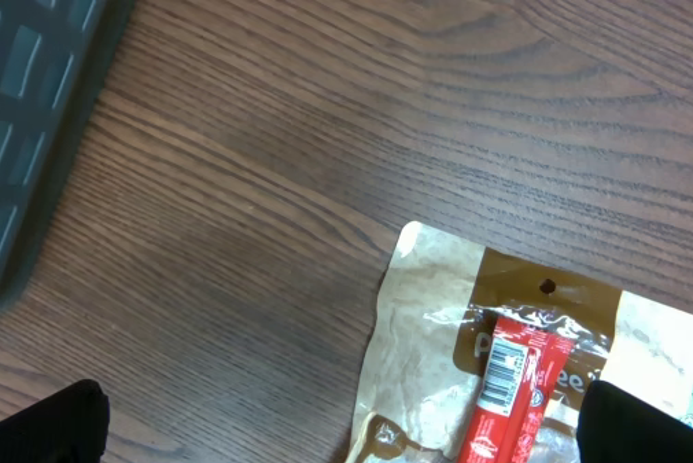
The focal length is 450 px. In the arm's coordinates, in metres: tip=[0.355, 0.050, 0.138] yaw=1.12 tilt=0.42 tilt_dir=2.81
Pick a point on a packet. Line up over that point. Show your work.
Packet: at (459, 286)
Going straight down, the gripper lands at: (348, 299)
Error right in the image ~ 0.058 m
Error up in the image ~ 0.008 m
Image right, in the arm's axes = (cos(yaw), sin(yaw)) = (cos(1.12), sin(1.12)) = (0.436, 0.900)
Image up, in the arm's axes = (-sin(yaw), cos(yaw)) = (-0.900, 0.436)
Move = error right * image right + error up * image up = 0.058 * (0.436, 0.900) + 0.008 * (-0.900, 0.436) = (0.018, 0.056) m
Goal = tip + move = (0.355, 0.050) + (0.018, 0.056) = (0.373, 0.106) m
Length of the move = sqrt(0.018**2 + 0.056**2) = 0.059 m
Already lined up (within 0.02 m)? 0.059 >= 0.02, so no
